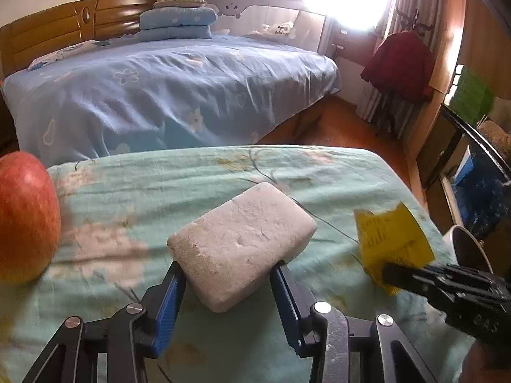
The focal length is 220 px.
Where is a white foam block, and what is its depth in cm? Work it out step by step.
Location: (243, 244)
Opposite edges: (222, 204), (267, 276)
Apparent span = sqrt((267 - 222)**2 + (276 - 204)**2) = 85 px
Physical span ~ 4.0 cm
Depth = focal length * physical span / apparent span = 220 * 4.0 / 85 = 10.4 cm
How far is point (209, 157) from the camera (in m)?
0.185
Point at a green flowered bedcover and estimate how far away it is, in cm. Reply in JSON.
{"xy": [161, 186], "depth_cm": 15.6}
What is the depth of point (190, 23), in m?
1.038
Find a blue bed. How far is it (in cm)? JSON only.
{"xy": [161, 84], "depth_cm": 27.4}
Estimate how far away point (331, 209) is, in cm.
16.0
